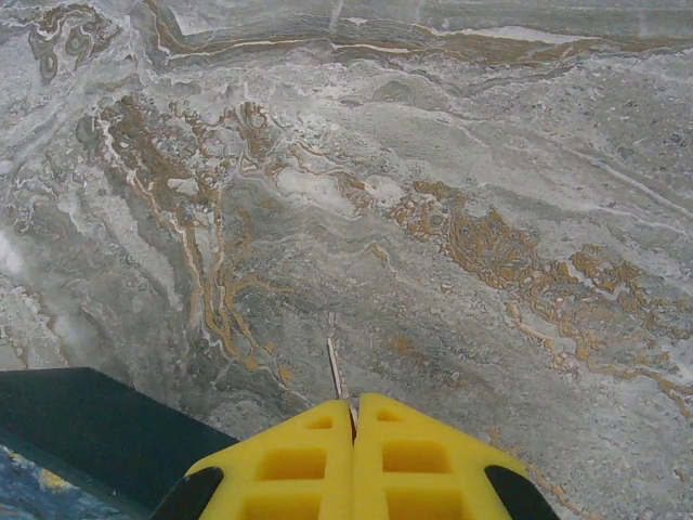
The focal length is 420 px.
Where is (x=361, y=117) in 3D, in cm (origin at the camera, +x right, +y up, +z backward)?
(0.6, 6.4, -19.1)

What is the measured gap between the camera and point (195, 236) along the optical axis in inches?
7.51

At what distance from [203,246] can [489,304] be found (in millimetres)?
125

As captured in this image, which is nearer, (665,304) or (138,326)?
(665,304)

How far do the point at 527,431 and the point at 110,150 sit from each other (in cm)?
22.4

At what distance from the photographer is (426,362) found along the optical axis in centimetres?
16.5

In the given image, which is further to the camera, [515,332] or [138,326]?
[138,326]

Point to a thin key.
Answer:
(337,369)

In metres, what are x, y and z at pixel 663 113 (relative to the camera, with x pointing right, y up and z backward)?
(0.128, 0.060, -0.171)

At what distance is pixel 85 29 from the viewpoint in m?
0.23

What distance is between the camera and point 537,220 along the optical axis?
170 mm

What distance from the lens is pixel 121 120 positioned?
0.690ft

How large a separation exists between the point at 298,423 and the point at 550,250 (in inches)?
5.09

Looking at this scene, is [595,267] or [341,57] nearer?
[595,267]

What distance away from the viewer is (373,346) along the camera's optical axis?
169 mm

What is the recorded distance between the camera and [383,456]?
7.1cm

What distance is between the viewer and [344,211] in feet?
0.60

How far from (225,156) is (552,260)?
0.15m
